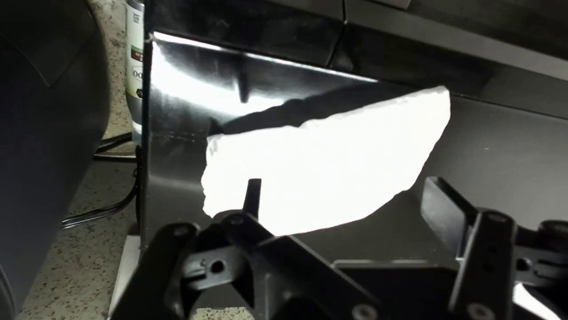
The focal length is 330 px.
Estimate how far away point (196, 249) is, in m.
0.106
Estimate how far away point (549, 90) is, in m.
0.214
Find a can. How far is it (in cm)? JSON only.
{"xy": [133, 91], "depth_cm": 42.5}
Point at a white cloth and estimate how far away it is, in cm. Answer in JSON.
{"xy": [334, 166], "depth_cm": 21.9}
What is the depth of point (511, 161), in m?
0.257
